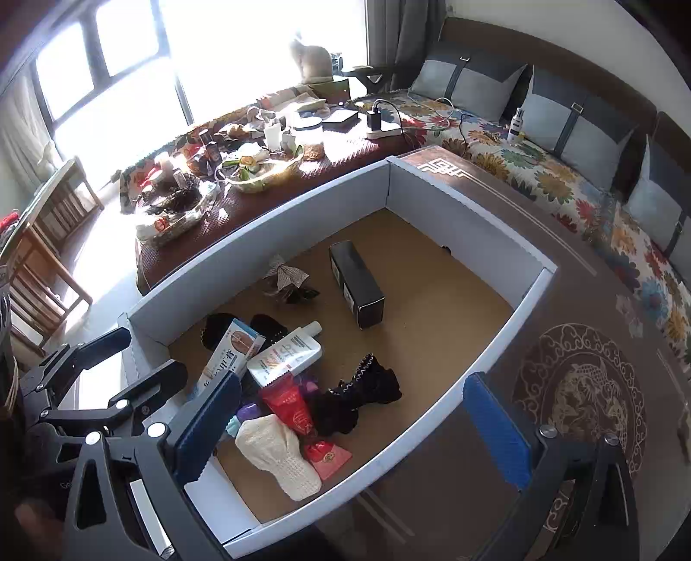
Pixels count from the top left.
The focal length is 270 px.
depth to the red sachet @ (287, 408):
24.5 cm
viewer distance to the big white-walled cardboard tray @ (458, 207):
33.2 cm
point (435, 312) camera depth:
34.5 cm
point (218, 102) distance from lens:
209.0 cm
proximity winner point (261, 432) vs point (195, 124):
point (261, 432)
